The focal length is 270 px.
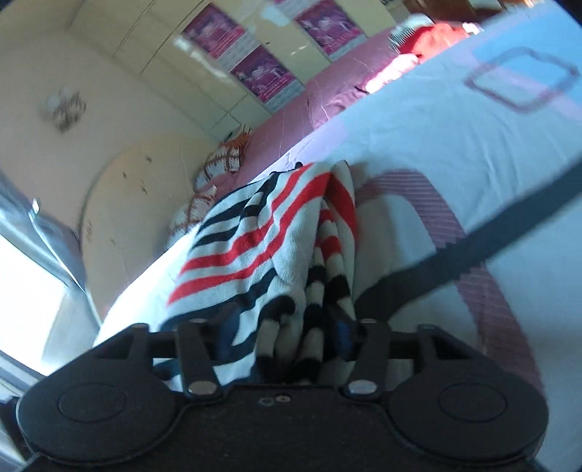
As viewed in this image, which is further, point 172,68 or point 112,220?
point 172,68

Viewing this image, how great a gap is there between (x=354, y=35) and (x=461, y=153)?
97.25 inches

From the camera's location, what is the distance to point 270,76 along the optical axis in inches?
83.23

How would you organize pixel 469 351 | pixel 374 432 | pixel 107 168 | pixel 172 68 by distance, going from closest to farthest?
pixel 374 432
pixel 469 351
pixel 107 168
pixel 172 68

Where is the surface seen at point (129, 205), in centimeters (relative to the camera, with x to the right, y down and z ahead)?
(-92.6, -26.1, 141.0)

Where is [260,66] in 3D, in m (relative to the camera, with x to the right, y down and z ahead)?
(-0.220, -1.660, 2.047)

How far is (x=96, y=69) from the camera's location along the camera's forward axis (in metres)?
1.589

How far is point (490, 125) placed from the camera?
0.569 ft

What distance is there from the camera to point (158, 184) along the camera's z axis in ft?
5.420

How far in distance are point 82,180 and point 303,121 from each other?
1.373 meters

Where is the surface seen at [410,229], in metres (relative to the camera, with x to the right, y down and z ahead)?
(0.097, -0.015, 0.192)

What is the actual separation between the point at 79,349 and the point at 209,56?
2473 mm

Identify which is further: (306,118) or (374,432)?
(306,118)

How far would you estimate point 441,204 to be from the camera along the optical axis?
0.183 metres

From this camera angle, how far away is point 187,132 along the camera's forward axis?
89.29 inches

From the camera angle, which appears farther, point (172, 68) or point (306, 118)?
point (172, 68)

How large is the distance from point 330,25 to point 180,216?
2.063 metres

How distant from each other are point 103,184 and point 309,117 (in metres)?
1.251

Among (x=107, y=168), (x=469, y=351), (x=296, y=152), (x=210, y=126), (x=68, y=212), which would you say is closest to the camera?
(x=469, y=351)

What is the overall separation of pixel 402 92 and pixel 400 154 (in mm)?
139

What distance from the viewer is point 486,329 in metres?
0.117

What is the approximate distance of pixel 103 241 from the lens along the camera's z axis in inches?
46.74

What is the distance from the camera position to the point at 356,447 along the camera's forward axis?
42 mm
